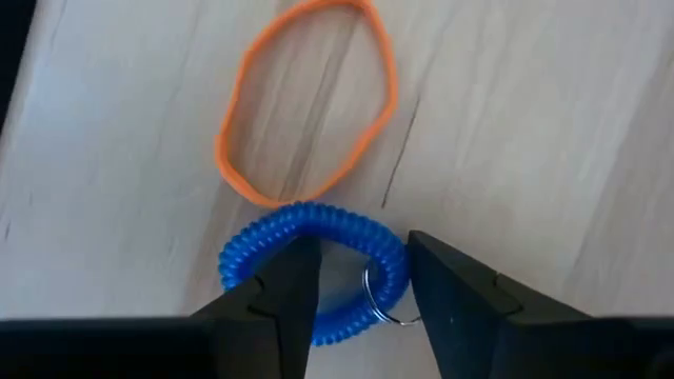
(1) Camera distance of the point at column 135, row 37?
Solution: About 3.6 inches.
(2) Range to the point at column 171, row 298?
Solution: About 3.9 inches.
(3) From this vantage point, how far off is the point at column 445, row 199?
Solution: About 3.9 inches.
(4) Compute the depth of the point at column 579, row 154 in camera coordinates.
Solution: About 3.9 inches.
